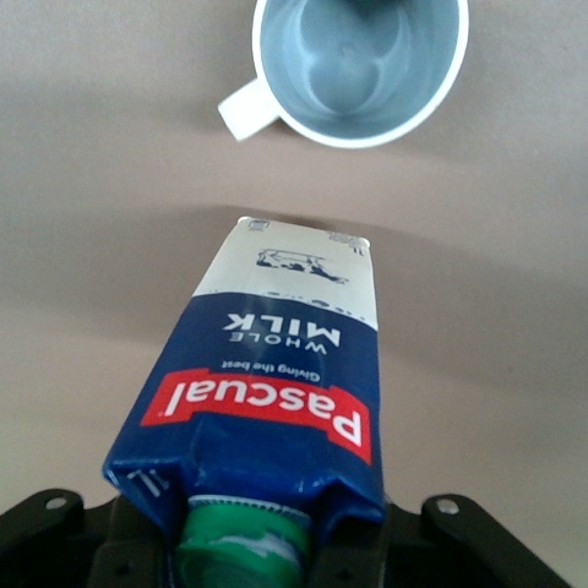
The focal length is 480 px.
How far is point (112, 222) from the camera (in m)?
0.323
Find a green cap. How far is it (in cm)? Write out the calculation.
Pixel: (238, 545)
Endpoints: (179, 545), (308, 545)
Size in the image = 308 - 179 = 129 px
Physical size ≈ 2.9 cm
Depth = focal length * physical size / size in the image = 480 * 2.9 / 129 = 10.8 cm
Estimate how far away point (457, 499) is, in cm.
11.6
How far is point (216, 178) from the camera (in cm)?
30.5
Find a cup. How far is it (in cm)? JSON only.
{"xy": [354, 72], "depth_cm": 27.5}
